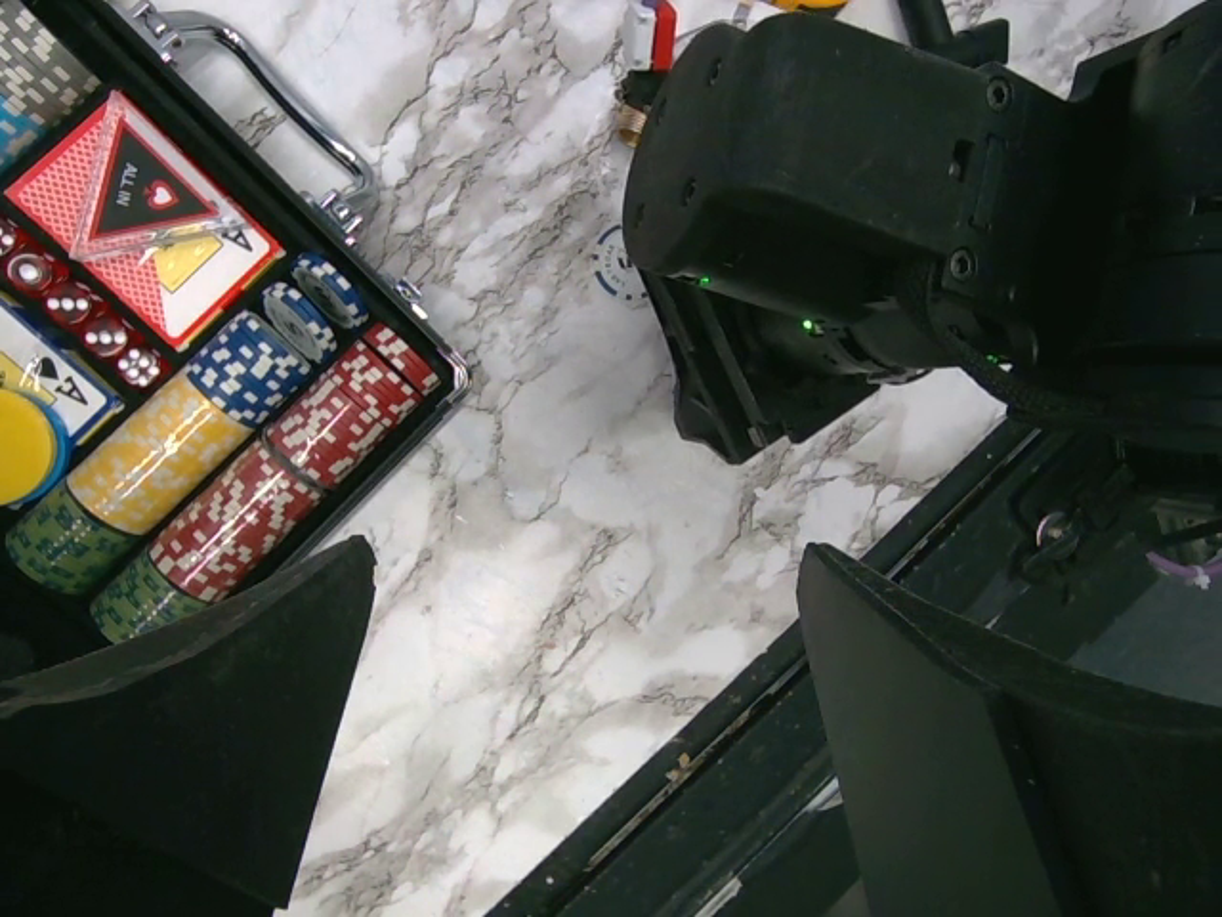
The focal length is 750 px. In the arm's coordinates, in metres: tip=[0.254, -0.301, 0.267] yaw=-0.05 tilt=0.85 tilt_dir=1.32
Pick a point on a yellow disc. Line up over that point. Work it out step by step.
Yellow disc: at (27, 434)
Where the gripper would land: (499, 484)
Offset right in the image: about -0.200 m
Offset up in the image: about 0.026 m
Image right, in the arm's axes = (cos(yaw), sin(yaw)) = (cos(-0.05), sin(-0.05)) = (0.999, -0.050)
Image up, in the arm's axes = (-sin(yaw), cos(yaw)) = (0.050, 0.999)
Move = offset right * image right + offset up * image up = -0.200 * (0.999, -0.050) + 0.026 * (0.050, 0.999) = (-0.199, 0.036) m
New position = tip + move = (0.254, -0.301) + (-0.199, 0.036) = (0.055, -0.265) m
Distance to move = sqrt((-0.199)^2 + 0.036^2) = 0.202 m
Already lined up (within 0.02 m)? 0.202 >= 0.02, so no
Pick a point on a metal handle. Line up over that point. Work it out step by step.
Metal handle: at (172, 33)
Where the gripper would land: (499, 484)
Offset right in the image: about -0.141 m
Offset up in the image: about 0.199 m
Image right, in the arm's axes = (cos(yaw), sin(yaw)) = (cos(-0.05), sin(-0.05)) = (0.999, -0.050)
Image up, in the arm's axes = (-sin(yaw), cos(yaw)) = (0.050, 0.999)
Move = offset right * image right + offset up * image up = -0.141 * (0.999, -0.050) + 0.199 * (0.050, 0.999) = (-0.131, 0.206) m
New position = tip + move = (0.254, -0.301) + (-0.131, 0.206) = (0.123, -0.095) m
Distance to move = sqrt((-0.131)^2 + 0.206^2) = 0.244 m
Already lined up (within 0.02 m)? 0.244 >= 0.02, so no
